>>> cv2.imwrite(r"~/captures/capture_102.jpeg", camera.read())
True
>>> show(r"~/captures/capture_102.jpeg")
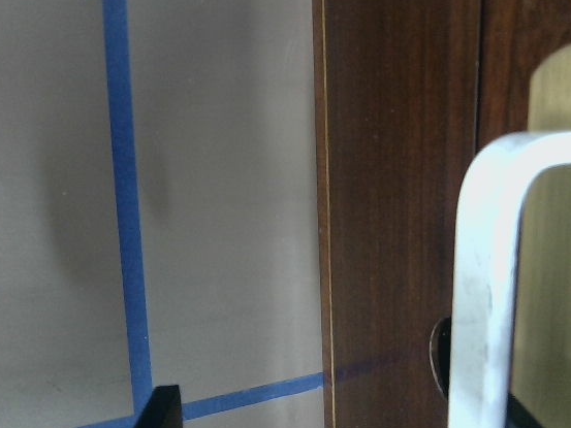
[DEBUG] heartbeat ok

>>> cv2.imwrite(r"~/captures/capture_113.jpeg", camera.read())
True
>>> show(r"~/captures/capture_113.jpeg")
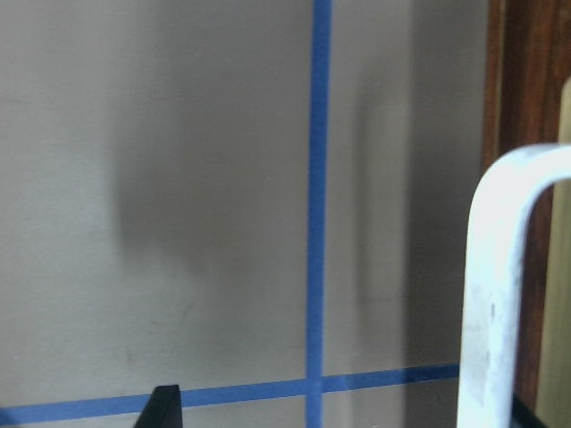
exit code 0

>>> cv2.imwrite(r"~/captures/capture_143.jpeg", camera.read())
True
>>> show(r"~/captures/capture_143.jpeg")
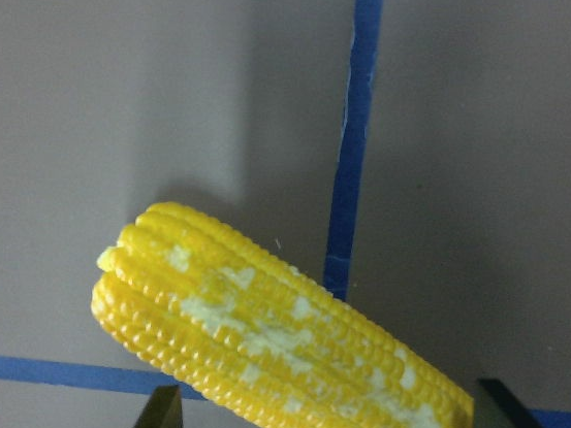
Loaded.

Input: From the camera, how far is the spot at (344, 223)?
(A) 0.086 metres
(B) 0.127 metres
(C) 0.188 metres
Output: C
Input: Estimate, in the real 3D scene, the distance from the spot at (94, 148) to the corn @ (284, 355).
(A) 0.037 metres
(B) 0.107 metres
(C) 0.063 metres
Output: B
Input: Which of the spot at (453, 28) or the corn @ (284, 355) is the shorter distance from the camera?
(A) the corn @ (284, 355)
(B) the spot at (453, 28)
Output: A
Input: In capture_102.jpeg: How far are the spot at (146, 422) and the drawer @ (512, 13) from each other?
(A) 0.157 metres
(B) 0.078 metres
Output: A
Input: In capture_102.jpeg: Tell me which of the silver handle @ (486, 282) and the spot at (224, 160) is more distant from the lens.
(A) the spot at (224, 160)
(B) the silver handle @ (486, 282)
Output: A
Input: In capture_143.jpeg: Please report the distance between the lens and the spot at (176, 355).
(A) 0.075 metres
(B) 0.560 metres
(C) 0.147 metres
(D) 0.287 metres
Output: C
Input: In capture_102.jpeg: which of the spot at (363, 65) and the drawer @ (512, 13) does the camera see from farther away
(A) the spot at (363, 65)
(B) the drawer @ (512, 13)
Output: A
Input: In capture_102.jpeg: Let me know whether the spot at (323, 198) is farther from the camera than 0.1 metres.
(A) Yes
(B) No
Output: A
